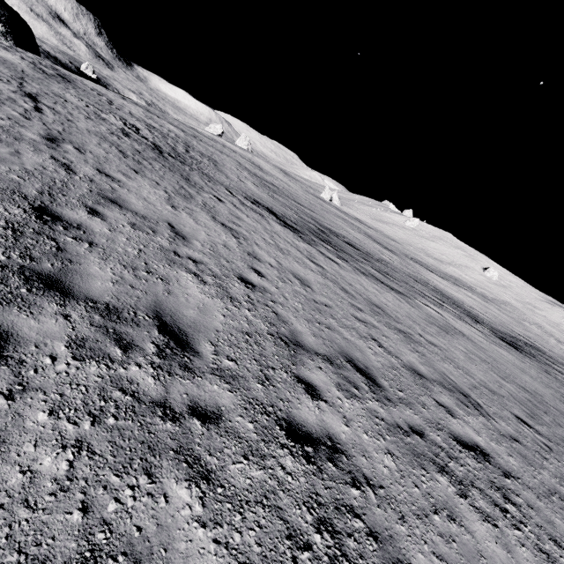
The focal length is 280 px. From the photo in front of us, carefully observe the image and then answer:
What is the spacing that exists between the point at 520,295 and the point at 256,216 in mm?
76480

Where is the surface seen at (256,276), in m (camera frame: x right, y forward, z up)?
(-0.70, 7.81, 0.16)

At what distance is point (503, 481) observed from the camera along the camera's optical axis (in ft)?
17.3

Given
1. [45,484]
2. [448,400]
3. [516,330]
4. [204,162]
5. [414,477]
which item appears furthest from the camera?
[516,330]

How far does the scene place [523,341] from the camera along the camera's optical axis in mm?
28234

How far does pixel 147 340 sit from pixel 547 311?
3342 inches

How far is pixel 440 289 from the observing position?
3123 cm

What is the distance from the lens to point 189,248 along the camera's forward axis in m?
7.16

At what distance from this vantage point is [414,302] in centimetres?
1658

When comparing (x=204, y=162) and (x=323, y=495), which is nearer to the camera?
(x=323, y=495)

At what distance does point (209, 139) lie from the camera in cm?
4809

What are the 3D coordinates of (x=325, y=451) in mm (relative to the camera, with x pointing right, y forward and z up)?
(582, 3760, -2262)

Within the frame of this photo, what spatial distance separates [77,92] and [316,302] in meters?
23.0

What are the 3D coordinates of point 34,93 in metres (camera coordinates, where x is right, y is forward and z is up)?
(-11.06, 12.62, 8.42)

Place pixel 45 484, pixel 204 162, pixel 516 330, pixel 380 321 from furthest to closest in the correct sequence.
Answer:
pixel 516 330
pixel 204 162
pixel 380 321
pixel 45 484

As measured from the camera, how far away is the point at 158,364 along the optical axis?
360cm

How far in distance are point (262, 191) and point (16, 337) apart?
81.2ft

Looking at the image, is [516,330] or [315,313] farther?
[516,330]

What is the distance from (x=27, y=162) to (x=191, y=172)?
10.4 metres

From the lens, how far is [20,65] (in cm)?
1675

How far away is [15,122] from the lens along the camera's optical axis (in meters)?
8.30

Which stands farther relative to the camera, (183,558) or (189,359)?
(189,359)

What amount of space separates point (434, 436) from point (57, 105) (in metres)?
18.9
